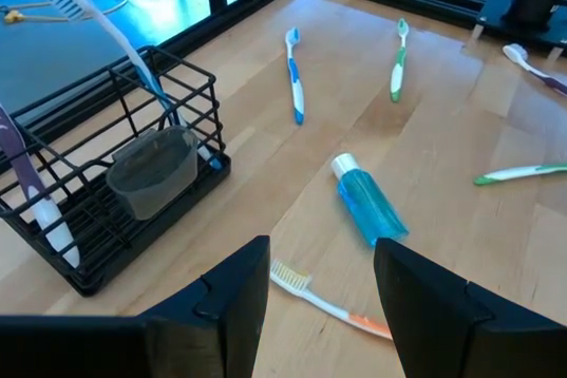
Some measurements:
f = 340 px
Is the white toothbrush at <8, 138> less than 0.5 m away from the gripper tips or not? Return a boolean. true
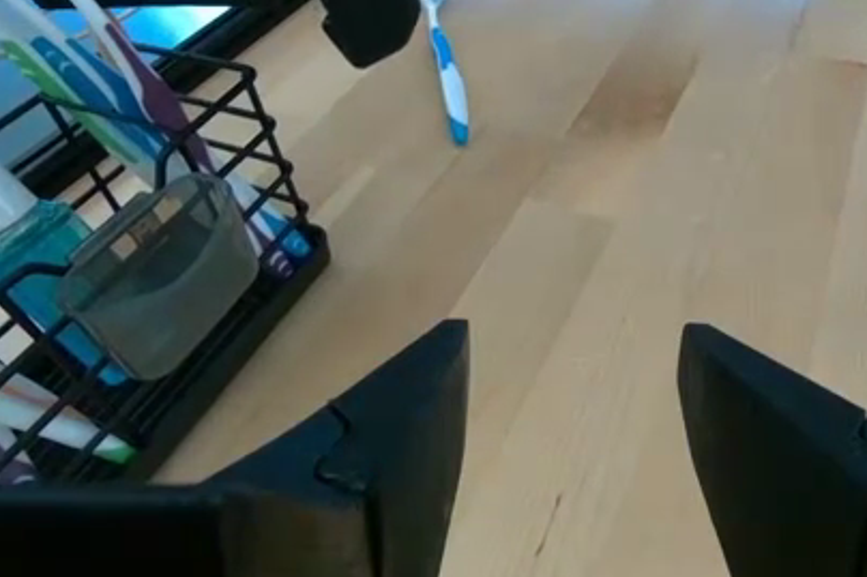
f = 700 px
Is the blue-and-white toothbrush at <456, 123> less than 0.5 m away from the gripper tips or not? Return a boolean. true
